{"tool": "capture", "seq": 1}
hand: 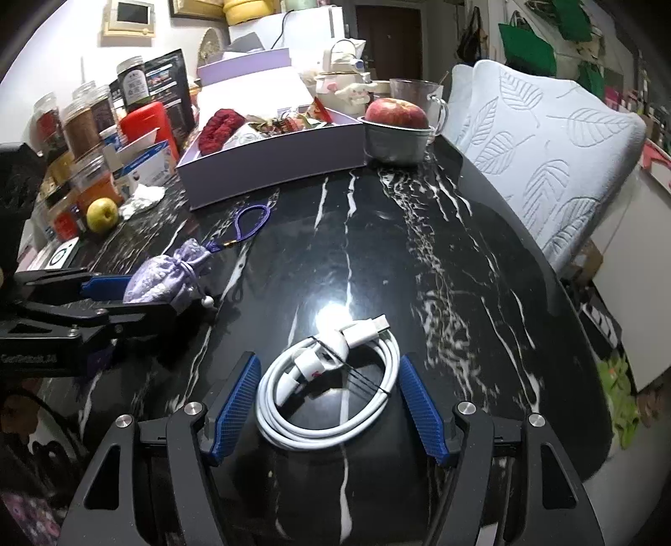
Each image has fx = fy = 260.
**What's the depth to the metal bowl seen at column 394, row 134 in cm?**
25.0

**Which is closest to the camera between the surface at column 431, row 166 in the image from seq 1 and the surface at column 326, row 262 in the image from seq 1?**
surface at column 326, row 262 in the image from seq 1

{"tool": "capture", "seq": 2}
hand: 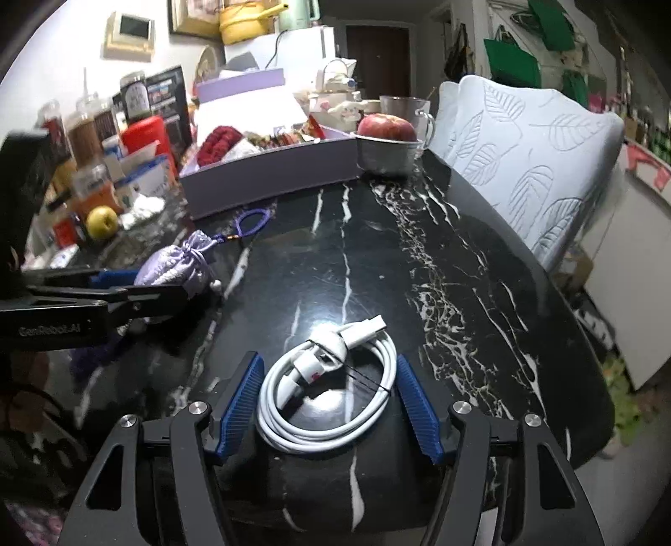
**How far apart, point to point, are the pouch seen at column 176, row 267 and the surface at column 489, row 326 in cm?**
20.6

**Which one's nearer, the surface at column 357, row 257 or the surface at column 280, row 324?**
surface at column 280, row 324

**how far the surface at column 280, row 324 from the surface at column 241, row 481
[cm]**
9.4

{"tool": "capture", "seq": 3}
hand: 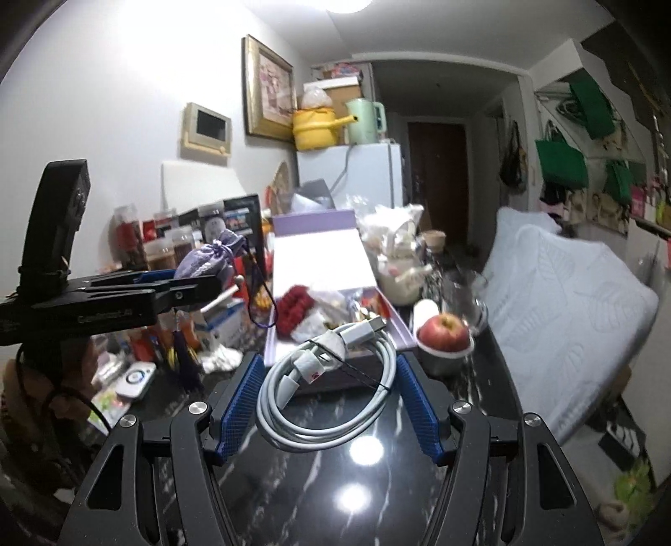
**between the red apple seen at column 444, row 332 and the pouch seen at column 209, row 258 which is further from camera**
red apple

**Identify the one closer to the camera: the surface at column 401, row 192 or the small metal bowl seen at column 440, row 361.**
small metal bowl seen at column 440, row 361

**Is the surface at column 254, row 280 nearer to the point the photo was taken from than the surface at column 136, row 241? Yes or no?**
No.

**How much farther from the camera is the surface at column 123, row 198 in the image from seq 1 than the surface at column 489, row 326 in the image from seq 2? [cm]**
16.3

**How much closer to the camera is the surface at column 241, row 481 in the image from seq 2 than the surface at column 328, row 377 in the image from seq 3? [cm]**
26.6

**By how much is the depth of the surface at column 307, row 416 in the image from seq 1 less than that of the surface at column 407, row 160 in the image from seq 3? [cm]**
337.5

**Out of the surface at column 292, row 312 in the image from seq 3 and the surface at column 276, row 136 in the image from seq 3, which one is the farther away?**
surface at column 276, row 136 in the image from seq 3

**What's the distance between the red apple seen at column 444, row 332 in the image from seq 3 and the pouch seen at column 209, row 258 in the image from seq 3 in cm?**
30.7

